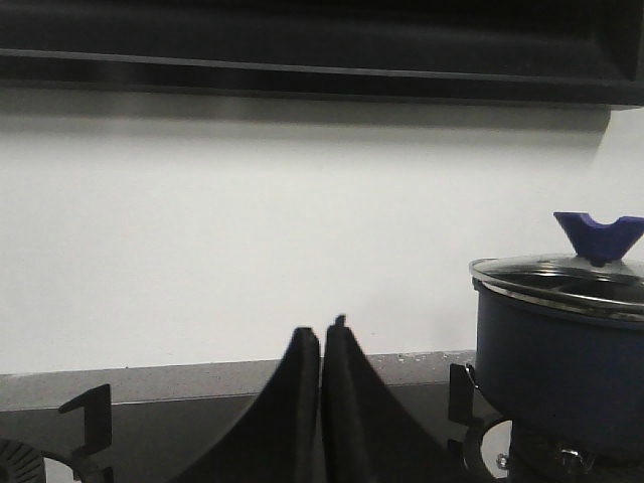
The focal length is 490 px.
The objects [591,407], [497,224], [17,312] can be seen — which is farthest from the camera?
[497,224]

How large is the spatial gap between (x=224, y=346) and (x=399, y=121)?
1.102 feet

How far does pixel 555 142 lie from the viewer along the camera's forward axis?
2.050 feet

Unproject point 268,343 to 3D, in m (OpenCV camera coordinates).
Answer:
(-0.065, 0.148, 0.587)

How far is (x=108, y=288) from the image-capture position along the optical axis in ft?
1.79

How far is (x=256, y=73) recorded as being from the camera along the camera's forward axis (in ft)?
1.59

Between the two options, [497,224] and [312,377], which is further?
[497,224]

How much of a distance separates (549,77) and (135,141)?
1.507ft

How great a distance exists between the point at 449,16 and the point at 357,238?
0.27m

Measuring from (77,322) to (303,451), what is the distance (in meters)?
0.56

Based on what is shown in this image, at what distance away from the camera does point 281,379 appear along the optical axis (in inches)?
3.24

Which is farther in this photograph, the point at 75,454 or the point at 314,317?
the point at 314,317

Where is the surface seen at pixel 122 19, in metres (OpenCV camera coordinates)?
(-0.195, -0.194, 0.484)

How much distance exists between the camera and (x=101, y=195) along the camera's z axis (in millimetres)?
532

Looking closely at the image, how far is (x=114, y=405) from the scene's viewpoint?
1.529 ft

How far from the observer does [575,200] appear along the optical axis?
637 mm

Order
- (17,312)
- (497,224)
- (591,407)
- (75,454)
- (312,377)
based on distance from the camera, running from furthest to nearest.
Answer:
(497,224) > (17,312) > (75,454) > (591,407) > (312,377)

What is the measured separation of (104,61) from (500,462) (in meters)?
0.47

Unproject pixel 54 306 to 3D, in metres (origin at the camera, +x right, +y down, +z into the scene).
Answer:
(-0.290, 0.094, 0.538)

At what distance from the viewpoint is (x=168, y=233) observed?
551mm

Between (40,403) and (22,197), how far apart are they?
207mm

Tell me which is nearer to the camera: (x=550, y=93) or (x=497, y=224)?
(x=550, y=93)

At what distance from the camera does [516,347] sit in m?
0.32
